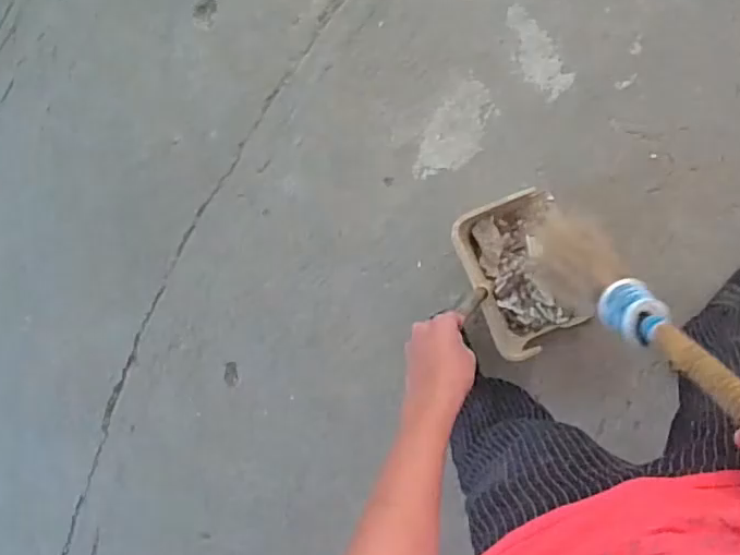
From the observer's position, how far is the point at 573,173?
4.034 ft

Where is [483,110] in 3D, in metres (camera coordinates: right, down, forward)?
(0.212, -0.328, 1.280)

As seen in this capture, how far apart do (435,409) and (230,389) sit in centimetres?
104.5

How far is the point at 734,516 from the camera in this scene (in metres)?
0.411

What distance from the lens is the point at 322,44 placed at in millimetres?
1386

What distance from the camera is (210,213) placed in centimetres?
150.5

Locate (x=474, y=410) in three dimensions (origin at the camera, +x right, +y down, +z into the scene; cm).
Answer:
(18.0, 23.3, 115.8)

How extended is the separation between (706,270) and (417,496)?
0.961 meters

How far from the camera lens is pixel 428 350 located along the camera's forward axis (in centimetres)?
60.9

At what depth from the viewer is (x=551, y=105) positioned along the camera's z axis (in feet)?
4.021

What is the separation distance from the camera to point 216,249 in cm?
151.1

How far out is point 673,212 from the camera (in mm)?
1189

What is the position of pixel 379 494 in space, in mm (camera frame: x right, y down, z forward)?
(1, 159, 484)

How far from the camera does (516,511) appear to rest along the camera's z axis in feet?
2.018
